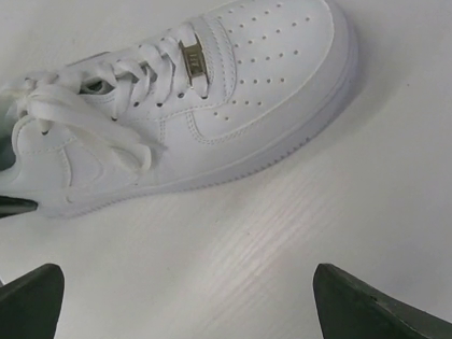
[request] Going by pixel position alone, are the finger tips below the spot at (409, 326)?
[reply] no
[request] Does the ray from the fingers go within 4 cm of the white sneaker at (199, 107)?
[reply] yes
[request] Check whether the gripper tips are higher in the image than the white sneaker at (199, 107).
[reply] no
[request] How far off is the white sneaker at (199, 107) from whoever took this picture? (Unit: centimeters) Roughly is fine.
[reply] around 24 cm
